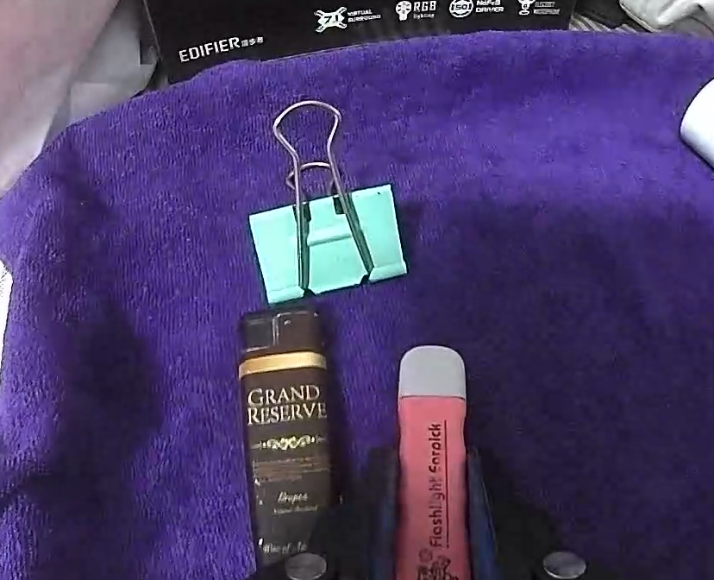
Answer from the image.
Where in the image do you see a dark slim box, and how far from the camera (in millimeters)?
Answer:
(x=288, y=431), 123 mm
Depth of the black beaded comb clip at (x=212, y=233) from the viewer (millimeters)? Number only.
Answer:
black beaded comb clip not found
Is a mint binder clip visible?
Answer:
yes
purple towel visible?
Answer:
yes
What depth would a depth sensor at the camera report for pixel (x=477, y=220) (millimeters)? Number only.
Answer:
167
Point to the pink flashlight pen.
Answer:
(x=433, y=507)
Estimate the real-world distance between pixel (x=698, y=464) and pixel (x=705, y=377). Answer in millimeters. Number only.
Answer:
28
